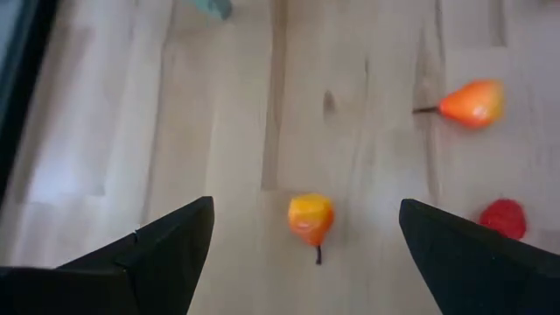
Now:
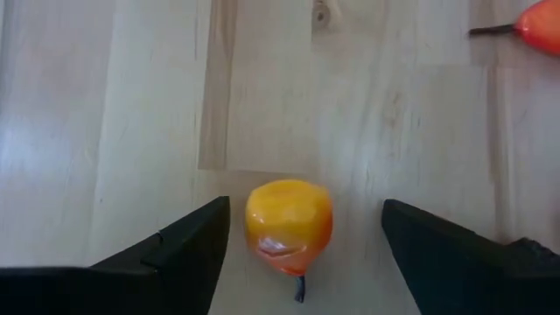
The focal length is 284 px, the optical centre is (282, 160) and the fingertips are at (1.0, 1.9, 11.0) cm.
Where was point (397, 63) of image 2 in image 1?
[372, 129]
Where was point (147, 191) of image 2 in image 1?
[232, 203]
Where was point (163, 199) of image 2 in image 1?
[240, 207]
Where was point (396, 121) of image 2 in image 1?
[373, 161]
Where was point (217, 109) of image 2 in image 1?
[271, 157]
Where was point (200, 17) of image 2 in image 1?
[262, 105]
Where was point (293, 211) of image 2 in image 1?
[313, 207]
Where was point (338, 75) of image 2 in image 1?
[338, 136]
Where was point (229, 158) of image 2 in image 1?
[278, 183]
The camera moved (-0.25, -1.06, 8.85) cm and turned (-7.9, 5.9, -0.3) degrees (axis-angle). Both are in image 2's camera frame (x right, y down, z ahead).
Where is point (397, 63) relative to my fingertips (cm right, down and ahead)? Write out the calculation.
Same point in image 1: (372, 129)
Lens distortion: small
Without the rotation = (372, 129) rotated by (7.9, -5.9, 0.3) degrees = (343, 90)
Disparity in x = 343 - 397 = -54 px
Pixels from centre = 343 - 282 = 61 px
Depth = (focal length * move right - pixels from centre * move ahead) / disparity = (284 * (-0.25) - 61 * 8.85) / (-54) = (-71 - 539.85) / (-54) = -610.85 / (-54) = 11.3 cm
Right of the camera = (x - centre x) * depth / focal length = (397 - 282) * 11.3 / 284 = 4.6 cm
Down from the camera = (y - centre y) * depth / focal length = (63 - 160) * 11.3 / 284 = -3.9 cm
Offset = (right, down, depth) - fingertips = (4.6, -3.9, 11.3) - (1.0, 1.9, 11.0) = (3.6, -5.8, 0.3) cm
Would the fingertips close on that exact spot? no
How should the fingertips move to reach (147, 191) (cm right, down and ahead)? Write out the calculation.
Same point in image 1: (232, 203)
Lens distortion: small
Without the rotation = (232, 203) rotated by (7.9, -5.9, 0.3) degrees = (202, 164)
Disparity in x = 202 - 147 = 55 px
Pixels from centre = 202 - 282 = -80 px
Depth = (focal length * move right - pixels from centre * move ahead) / disparity = (284 * (-0.25) - (-80) * 8.85) / 55 = (-71 - (-708)) / 55 = 637 / 55 = 11.6 cm
Right of the camera = (x - centre x) * depth / focal length = (147 - 282) * 11.6 / 284 = -5.5 cm
Down from the camera = (y - centre y) * depth / focal length = (191 - 160) * 11.6 / 284 = 1.3 cm
Offset = (right, down, depth) - fingertips = (-5.5, 1.3, 11.6) - (1.0, 1.9, 11.0) = (-6.5, -0.6, 0.6) cm
Would the fingertips close on that exact spot? no
